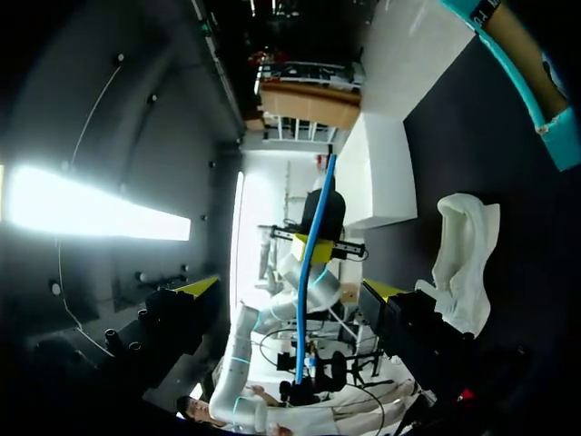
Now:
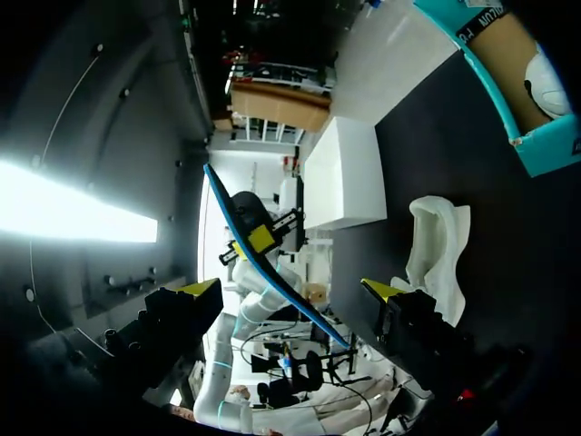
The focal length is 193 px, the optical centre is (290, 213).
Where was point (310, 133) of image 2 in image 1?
[342, 131]
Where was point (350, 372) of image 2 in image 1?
[374, 375]
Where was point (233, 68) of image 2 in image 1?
[261, 69]
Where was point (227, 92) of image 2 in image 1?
[256, 92]
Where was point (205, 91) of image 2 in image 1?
[234, 92]
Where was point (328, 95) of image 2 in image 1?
[357, 92]
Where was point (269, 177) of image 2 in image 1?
[303, 176]
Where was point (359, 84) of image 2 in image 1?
[386, 79]
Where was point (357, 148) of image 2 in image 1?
[385, 144]
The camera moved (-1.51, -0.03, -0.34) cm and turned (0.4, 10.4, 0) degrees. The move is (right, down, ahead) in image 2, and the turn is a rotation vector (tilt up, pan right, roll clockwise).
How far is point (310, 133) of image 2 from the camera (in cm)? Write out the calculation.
Same point in image 1: (342, 131)
Lens distortion: too large to triangulate
Estimated depth ~ 414.6 cm
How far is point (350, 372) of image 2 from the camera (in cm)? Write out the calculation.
Same point in image 1: (374, 375)
Lens distortion: too large to triangulate
Estimated depth ~ 157.8 cm
